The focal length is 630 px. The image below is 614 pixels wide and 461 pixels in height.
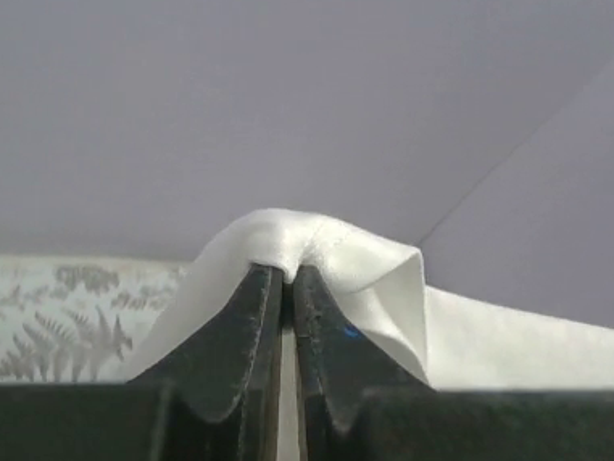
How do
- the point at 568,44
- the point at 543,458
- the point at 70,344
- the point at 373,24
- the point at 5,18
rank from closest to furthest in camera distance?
1. the point at 543,458
2. the point at 5,18
3. the point at 373,24
4. the point at 70,344
5. the point at 568,44

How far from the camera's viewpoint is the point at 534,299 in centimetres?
95.4

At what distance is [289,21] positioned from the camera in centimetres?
62.9

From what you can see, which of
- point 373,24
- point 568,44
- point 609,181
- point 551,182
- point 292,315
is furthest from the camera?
point 551,182

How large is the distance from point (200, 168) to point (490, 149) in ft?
1.478

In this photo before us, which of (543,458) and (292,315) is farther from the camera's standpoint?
(292,315)

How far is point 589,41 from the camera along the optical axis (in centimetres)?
81.3

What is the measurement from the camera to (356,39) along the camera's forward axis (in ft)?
2.231

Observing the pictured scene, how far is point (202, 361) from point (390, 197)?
90.4 cm

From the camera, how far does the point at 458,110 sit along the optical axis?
84.8cm

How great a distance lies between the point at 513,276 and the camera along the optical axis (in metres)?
0.984

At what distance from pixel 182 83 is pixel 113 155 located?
0.123 metres

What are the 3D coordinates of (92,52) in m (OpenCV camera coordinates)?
(-0.202, -0.168, 0.582)

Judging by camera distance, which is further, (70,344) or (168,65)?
(70,344)

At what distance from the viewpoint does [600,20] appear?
2.578 feet

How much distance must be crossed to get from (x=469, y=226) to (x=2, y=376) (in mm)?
727

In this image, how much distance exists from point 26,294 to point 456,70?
0.582 meters

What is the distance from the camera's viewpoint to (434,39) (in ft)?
2.360

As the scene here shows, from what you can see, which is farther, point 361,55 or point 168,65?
point 361,55

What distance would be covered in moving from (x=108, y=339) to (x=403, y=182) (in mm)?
476

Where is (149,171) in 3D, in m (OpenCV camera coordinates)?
(-0.187, -0.070, 0.742)

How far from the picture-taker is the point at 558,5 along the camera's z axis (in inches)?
29.15

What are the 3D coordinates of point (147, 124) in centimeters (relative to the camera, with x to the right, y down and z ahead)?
(-17.4, -11.5, 68.1)
